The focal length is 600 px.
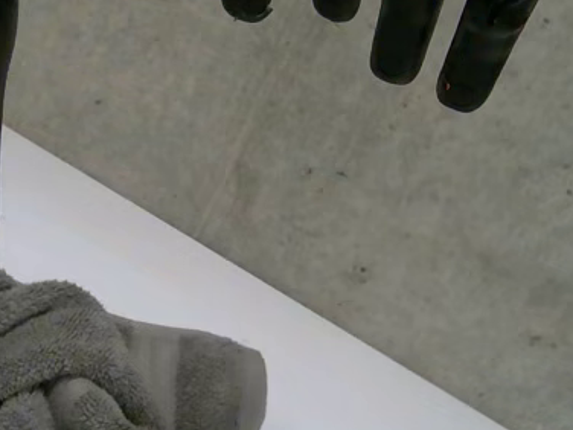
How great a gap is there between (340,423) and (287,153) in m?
0.333

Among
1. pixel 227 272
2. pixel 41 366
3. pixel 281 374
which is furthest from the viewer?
pixel 227 272

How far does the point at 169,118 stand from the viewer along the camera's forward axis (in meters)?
0.782

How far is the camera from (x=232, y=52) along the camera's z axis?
74.8 centimetres

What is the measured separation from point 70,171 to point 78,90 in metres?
0.114

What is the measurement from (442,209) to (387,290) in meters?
0.114

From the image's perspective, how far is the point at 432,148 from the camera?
2.279 feet

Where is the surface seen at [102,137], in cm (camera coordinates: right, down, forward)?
(-25.4, -10.7, 81.3)

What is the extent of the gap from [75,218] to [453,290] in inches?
17.36

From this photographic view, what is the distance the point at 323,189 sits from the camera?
73.5 centimetres

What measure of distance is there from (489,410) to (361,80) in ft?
1.335

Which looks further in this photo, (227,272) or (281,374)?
(227,272)

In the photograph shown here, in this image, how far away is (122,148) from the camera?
0.806 meters

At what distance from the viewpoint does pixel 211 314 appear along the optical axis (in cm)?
61.4

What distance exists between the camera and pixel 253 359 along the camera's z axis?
0.427m

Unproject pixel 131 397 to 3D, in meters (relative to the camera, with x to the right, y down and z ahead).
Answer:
(-0.087, 0.103, 0.329)

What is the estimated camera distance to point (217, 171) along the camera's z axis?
771 mm

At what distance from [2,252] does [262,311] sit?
11.36 inches

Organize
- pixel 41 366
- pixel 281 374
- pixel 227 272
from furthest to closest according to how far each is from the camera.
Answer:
pixel 227 272, pixel 281 374, pixel 41 366

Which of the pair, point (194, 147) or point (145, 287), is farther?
point (194, 147)

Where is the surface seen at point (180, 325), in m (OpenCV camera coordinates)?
(-0.101, 0.105, 0.564)

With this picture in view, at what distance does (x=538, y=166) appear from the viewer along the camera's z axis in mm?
667

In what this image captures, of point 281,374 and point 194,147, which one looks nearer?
point 281,374
